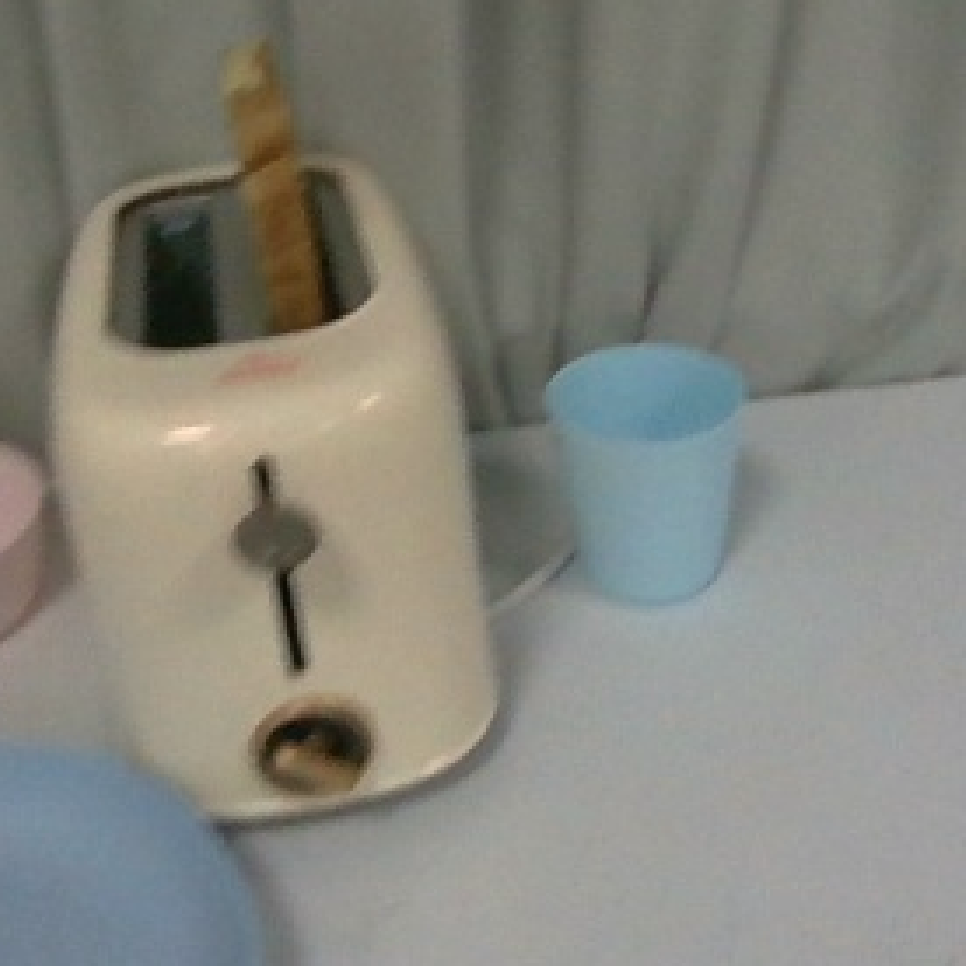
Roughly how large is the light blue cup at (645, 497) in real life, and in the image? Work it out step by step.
True size ~ 10.3 cm
Opposite edges: (645, 344), (645, 600)
Size in pixels = 600 - 344 = 256 px
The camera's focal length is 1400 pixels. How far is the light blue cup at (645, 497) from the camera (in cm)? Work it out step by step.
Depth = focal length * true size / size in pixels = 1400 * 10.3 / 256 = 56.3 cm
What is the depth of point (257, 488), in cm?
40.3
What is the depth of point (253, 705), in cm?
43.5
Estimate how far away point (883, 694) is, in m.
0.50
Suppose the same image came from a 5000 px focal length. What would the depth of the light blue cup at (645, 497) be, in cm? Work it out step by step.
Depth = focal length * true size / size in pixels = 5000 * 10.3 / 256 = 201.2 cm
